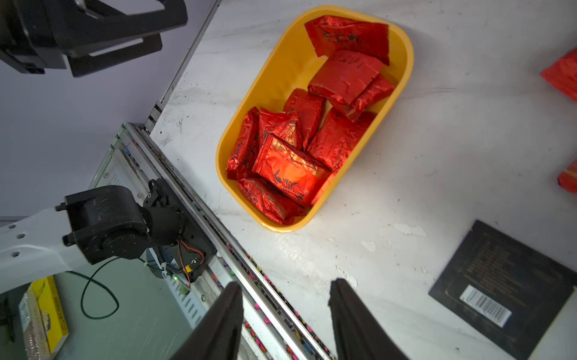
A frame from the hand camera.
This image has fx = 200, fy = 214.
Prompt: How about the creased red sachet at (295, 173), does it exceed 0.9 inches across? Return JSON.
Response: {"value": true}

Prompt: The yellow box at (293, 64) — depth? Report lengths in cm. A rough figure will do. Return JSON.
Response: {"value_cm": 29}

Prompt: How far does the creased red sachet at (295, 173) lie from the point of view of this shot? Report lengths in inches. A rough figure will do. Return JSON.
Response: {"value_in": 10}

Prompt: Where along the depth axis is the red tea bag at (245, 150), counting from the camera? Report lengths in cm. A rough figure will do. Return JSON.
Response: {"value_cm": 27}

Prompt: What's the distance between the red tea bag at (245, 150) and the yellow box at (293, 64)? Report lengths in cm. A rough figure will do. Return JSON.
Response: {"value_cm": 14}

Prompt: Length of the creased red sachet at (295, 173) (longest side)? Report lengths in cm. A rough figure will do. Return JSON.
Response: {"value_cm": 9}

